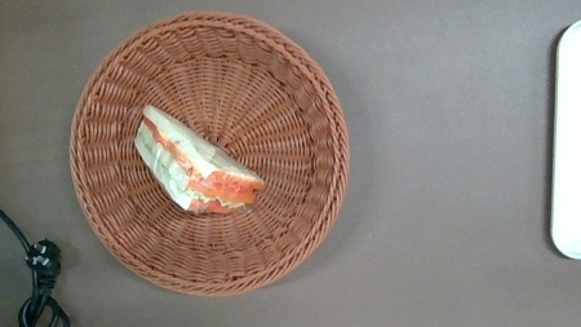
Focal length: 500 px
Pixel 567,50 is 0.0 cm above the table.
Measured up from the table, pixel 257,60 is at 2.3 cm.
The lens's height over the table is 57.2 cm.
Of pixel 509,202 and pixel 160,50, pixel 160,50 is higher.
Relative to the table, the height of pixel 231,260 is 2.7 cm.
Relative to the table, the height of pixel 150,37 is 5.3 cm.
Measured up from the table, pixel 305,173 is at 1.7 cm.
